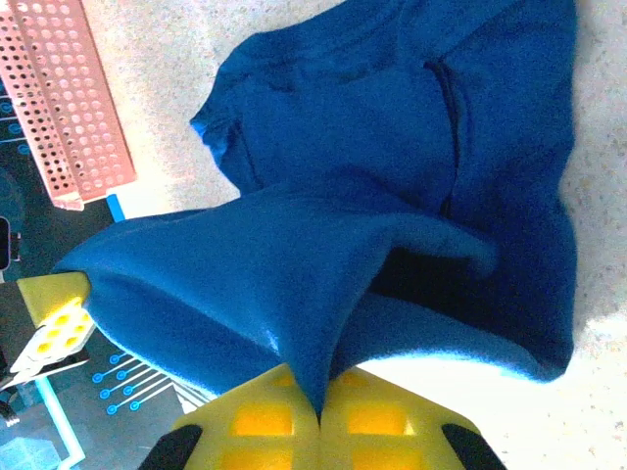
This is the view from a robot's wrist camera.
The direct distance between the surface at x=583, y=352 and the surface at x=65, y=286 works out to 30.9 centimetres.
The direct distance between the surface at x=283, y=128 and the surface at x=593, y=356 works out to 24.0 centimetres.
The direct distance between the surface at x=432, y=21 and the surface at x=317, y=314 works out to 16.3 centimetres.
